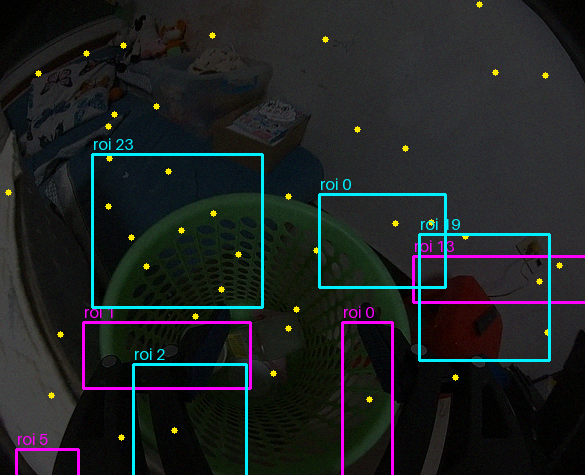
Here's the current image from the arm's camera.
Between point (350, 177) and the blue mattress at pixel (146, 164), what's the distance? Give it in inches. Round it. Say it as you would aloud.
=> Twenty-seven inches
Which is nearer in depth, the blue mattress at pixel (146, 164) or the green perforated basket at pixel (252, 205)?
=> The green perforated basket
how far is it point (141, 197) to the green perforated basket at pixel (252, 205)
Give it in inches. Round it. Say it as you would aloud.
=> Nineteen inches
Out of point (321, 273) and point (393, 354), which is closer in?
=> Point (393, 354)
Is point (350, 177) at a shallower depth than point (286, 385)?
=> No
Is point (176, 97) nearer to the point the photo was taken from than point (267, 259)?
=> No
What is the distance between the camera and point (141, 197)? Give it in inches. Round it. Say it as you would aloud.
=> Twenty inches
